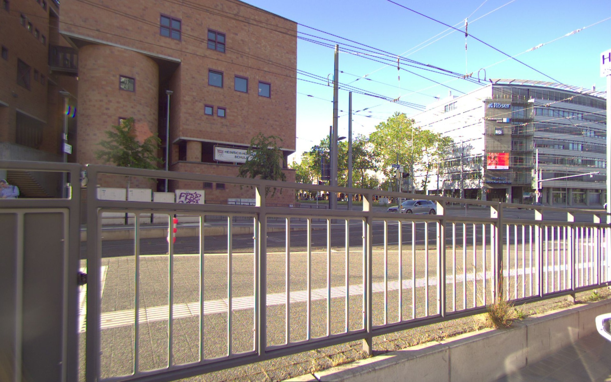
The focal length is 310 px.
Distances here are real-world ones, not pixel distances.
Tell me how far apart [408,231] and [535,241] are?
9.69 meters

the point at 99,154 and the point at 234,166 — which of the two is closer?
the point at 99,154

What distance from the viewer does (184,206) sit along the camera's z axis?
13288 mm

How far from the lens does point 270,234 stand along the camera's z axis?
11.4 meters

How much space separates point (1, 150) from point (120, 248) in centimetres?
2358

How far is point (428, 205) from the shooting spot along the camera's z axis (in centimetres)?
2618

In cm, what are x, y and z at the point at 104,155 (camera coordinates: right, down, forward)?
(-1365, -247, 2109)

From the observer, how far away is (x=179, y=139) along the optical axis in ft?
97.0

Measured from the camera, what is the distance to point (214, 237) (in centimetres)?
1026

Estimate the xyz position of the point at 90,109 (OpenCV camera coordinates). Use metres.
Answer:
(-17.24, -6.40, 24.90)

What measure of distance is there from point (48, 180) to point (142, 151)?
1424 cm

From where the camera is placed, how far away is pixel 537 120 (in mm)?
66446

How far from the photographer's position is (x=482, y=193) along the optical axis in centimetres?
6347

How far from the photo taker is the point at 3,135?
25.7 metres

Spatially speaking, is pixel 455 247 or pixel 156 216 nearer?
pixel 455 247

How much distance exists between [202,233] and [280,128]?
24.1 m

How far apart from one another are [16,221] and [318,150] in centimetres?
6085

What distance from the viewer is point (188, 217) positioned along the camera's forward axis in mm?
13401

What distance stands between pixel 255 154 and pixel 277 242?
17819 millimetres

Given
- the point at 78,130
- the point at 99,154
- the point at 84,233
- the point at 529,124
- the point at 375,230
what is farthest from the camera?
the point at 529,124

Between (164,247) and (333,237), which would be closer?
(164,247)

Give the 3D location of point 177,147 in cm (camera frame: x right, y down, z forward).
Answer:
(-1436, -484, 3462)

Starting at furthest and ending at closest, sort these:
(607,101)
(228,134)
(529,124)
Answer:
(529,124)
(228,134)
(607,101)
